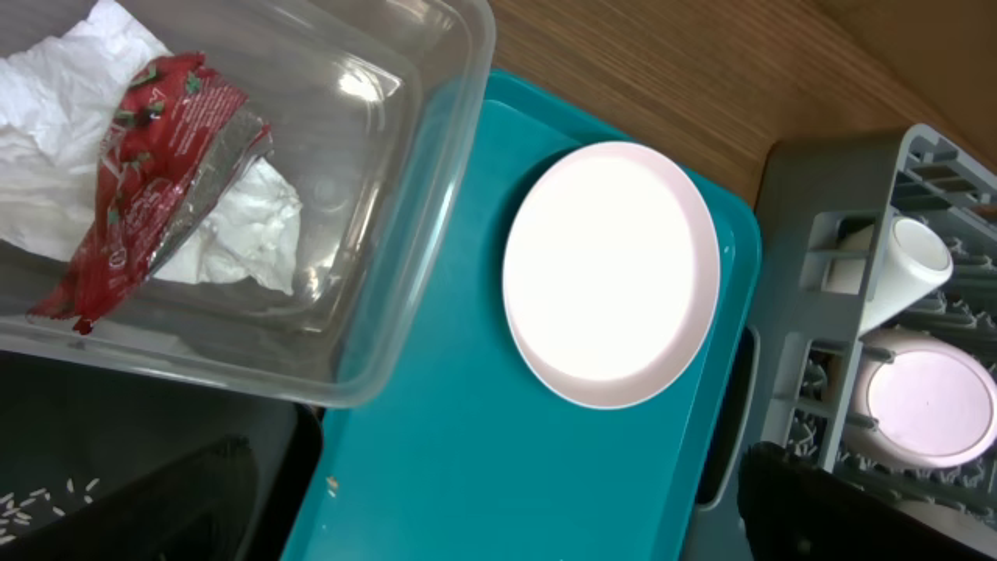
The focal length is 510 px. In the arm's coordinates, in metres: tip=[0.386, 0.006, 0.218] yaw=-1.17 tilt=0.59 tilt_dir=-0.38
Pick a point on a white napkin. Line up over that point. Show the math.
White napkin: pixel (64, 78)
Spot straight below the gripper: (367, 346)
Error right in the image ≈ -0.116 m
Error up in the image ≈ 0.113 m
Image right, in the arm's axes = (cos(yaw), sin(yaw)) = (cos(-1.17), sin(-1.17)) = (0.390, -0.921)
Image up, in the arm's axes = (-sin(yaw), cos(yaw)) = (0.921, 0.390)
Move = error right × image right + error up × image up = -0.116 × (0.390, -0.921) + 0.113 × (0.921, 0.390) = (0.059, 0.151) m
New position = tip + move = (0.386, 0.006) + (0.059, 0.151) = (0.445, 0.157) m
Distance to move = √(0.059² + 0.151²) = 0.162 m
Lined up before the move (within 0.02 m)? 0.162 ≥ 0.02, so no
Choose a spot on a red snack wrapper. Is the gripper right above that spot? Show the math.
Red snack wrapper: pixel (184, 139)
Spot straight below the gripper: (367, 346)
Error right in the image ≈ -0.069 m
Error up in the image ≈ 0.087 m
Image right, in the arm's axes = (cos(yaw), sin(yaw)) = (cos(-1.17), sin(-1.17)) = (0.390, -0.921)
Image up, in the arm's axes = (-sin(yaw), cos(yaw)) = (0.921, 0.390)
Move = error right × image right + error up × image up = -0.069 × (0.390, -0.921) + 0.087 × (0.921, 0.390) = (0.053, 0.097) m
New position = tip + move = (0.386, 0.006) + (0.053, 0.097) = (0.439, 0.103) m
Distance to move = √(0.053² + 0.097²) = 0.111 m
Lined up (within 0.02 m)? 0.111 ≥ 0.02, so no
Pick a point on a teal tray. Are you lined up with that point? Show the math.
Teal tray: pixel (486, 472)
Spot straight below the gripper: (367, 346)
Error right in the image ≈ 0.098 m
Error up in the image ≈ -0.111 m
Image right, in the arm's axes = (cos(yaw), sin(yaw)) = (cos(-1.17), sin(-1.17)) = (0.390, -0.921)
Image up, in the arm's axes = (-sin(yaw), cos(yaw)) = (0.921, 0.390)
Move = error right × image right + error up × image up = 0.098 × (0.390, -0.921) + (-0.111) × (0.921, 0.390) = (-0.064, -0.134) m
New position = tip + move = (0.386, 0.006) + (-0.064, -0.134) = (0.322, -0.128) m
Distance to move = √((-0.064)² + (-0.134)²) = 0.148 m
Lined up (within 0.02 m)? 0.148 ≥ 0.02, so no
